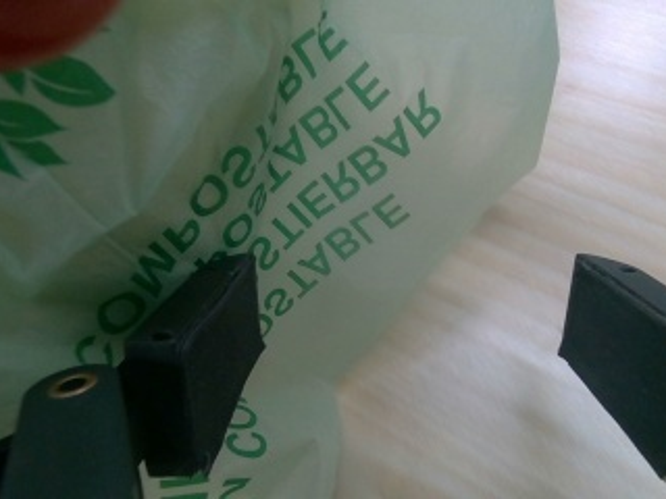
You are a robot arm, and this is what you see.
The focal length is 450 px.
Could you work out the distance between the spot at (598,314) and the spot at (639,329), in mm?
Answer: Roughly 11 mm.
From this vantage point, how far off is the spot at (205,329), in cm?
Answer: That's 7 cm.
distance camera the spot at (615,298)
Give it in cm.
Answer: Somewhere near 8 cm.
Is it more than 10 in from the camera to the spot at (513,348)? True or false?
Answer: False
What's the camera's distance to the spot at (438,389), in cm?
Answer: 14 cm.
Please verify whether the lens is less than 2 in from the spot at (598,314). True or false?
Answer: False
